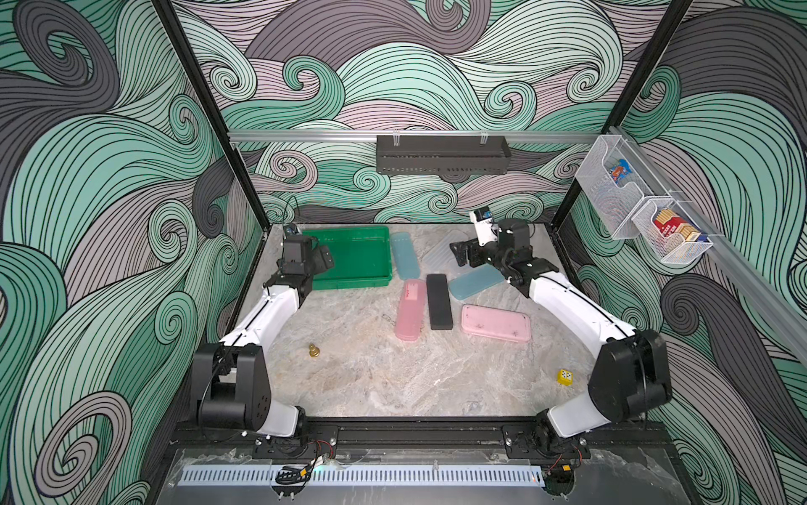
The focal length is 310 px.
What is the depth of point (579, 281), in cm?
112.1
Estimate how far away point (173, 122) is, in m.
0.772
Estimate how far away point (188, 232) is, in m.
0.822
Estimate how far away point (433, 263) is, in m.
1.089
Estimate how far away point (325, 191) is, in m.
1.170
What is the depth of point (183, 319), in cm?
79.8
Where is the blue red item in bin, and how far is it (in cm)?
(617, 171), 85.7 cm
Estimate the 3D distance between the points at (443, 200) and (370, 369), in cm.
67.9
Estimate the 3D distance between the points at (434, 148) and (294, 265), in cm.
57.3
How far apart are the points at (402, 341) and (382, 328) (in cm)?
7.7
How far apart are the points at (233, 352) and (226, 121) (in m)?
0.792
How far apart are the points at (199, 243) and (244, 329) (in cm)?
51.2
